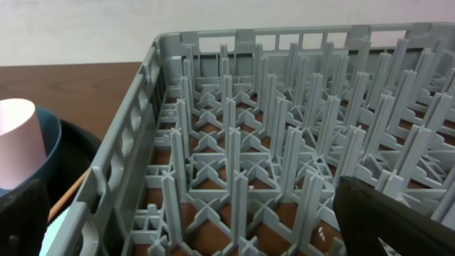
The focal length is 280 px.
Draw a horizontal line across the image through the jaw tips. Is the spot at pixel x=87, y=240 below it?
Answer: yes
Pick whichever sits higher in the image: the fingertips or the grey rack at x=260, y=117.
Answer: the grey rack at x=260, y=117
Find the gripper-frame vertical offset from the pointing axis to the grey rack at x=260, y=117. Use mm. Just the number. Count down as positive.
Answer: +121
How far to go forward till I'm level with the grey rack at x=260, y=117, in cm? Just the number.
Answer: 28.7
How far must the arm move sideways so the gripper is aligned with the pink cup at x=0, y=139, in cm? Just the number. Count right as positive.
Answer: -19.0
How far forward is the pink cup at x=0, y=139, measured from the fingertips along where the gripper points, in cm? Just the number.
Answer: 15.8
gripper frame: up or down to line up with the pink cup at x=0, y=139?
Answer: down
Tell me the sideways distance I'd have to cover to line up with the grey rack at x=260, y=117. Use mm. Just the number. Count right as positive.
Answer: +97
